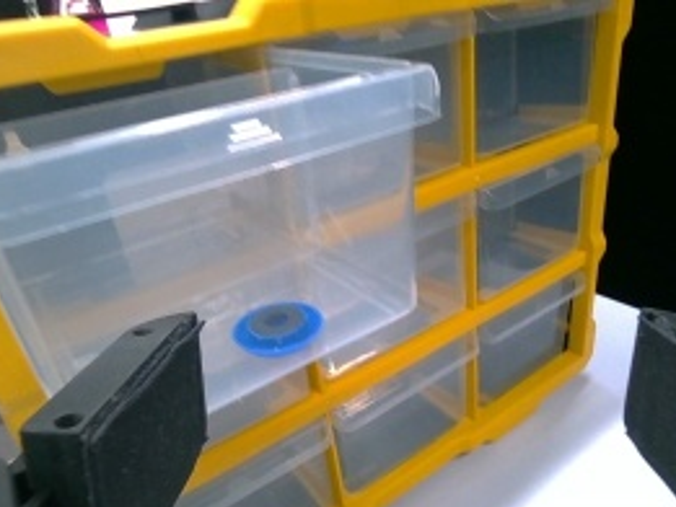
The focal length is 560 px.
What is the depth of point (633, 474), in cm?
38.7
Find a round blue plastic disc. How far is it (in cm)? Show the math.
Location: (275, 329)
Opposite edges: (278, 303), (278, 355)
Size in pixels = 355 − 303 = 52 px
Actual size ≈ 1.6 cm
Distance = focal length × actual size / size in pixels = 560 × 1.6 / 52 = 17.2 cm
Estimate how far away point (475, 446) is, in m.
0.41
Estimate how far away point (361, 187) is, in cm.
16.1
